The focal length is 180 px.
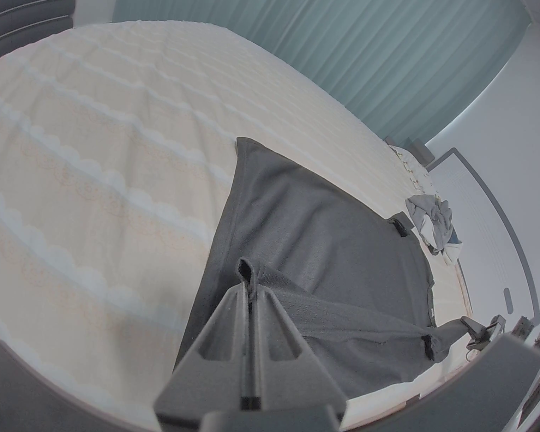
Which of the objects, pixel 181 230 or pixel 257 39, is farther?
pixel 257 39

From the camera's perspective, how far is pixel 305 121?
43.7 centimetres

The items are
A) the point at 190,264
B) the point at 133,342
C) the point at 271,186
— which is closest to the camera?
the point at 133,342

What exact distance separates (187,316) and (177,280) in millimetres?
29

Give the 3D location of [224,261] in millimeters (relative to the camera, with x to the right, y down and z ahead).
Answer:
(-38, 39, 151)

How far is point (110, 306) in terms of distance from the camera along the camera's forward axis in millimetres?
89

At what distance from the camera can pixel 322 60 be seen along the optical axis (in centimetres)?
113.0

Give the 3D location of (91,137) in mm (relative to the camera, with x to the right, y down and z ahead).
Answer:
(-175, -73, 119)

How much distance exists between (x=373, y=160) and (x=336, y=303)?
0.629 m

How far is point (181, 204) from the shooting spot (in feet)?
0.510

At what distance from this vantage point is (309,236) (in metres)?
0.218

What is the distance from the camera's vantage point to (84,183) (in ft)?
0.342

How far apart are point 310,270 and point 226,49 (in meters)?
0.709

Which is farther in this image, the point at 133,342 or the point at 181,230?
the point at 181,230

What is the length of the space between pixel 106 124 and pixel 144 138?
0.048 metres

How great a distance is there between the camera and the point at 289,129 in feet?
1.172

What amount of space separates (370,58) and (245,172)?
5.498 feet

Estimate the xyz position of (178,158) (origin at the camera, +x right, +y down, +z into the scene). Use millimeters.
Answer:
(-97, -61, 174)

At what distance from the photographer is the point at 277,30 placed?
3.231 ft

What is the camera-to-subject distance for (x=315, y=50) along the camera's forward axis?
3.538 feet

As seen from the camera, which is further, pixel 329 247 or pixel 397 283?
pixel 397 283

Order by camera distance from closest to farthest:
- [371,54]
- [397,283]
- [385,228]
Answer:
[397,283] → [385,228] → [371,54]

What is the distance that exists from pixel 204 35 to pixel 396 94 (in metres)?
1.610
